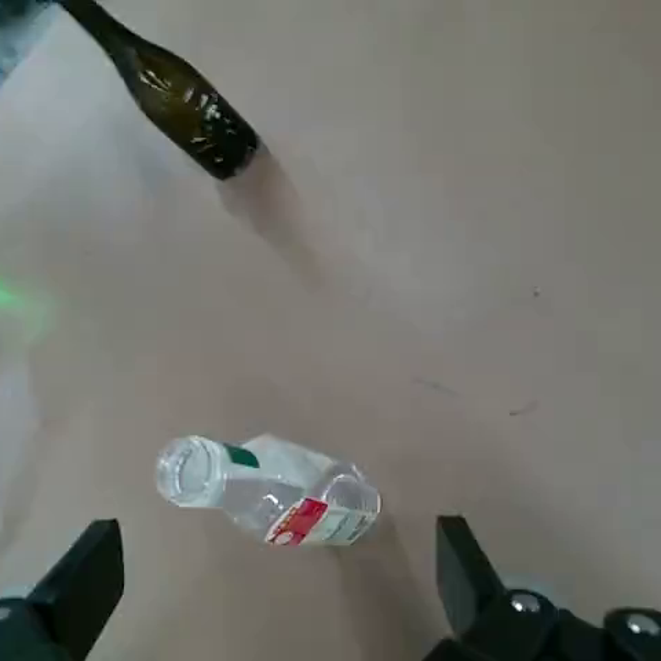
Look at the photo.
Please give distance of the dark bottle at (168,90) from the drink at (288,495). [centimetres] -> 51.2
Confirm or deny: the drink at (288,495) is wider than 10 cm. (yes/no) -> No.
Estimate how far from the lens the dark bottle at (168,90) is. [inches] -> 24.6
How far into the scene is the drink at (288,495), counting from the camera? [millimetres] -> 323
